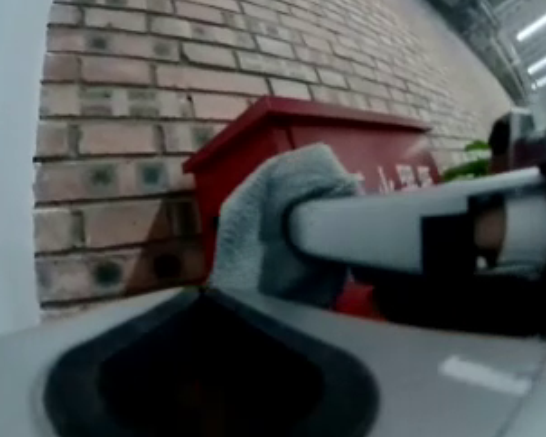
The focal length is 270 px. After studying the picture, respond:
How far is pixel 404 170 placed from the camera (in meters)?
0.34

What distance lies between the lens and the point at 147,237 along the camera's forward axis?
329 millimetres

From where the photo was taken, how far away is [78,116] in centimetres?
28.6

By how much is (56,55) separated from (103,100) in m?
0.11

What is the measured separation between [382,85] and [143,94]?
0.79 meters

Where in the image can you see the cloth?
(272,219)

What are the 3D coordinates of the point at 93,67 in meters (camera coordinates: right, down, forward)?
(-0.261, -0.223, 0.303)

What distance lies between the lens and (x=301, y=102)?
0.23 meters

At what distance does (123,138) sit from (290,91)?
37.5cm

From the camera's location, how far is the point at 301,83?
0.58 m

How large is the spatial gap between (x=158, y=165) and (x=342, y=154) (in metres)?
0.24

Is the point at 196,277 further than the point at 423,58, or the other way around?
the point at 423,58

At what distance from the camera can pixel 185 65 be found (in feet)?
1.33

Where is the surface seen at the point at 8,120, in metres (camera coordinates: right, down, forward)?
(-0.277, -0.095, 0.186)

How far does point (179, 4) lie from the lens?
423 mm

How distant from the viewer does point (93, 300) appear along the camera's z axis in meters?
0.28

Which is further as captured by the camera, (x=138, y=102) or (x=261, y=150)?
(x=138, y=102)

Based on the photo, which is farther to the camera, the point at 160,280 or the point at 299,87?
the point at 299,87

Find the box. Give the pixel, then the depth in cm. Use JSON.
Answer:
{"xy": [328, 134], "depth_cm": 26.3}
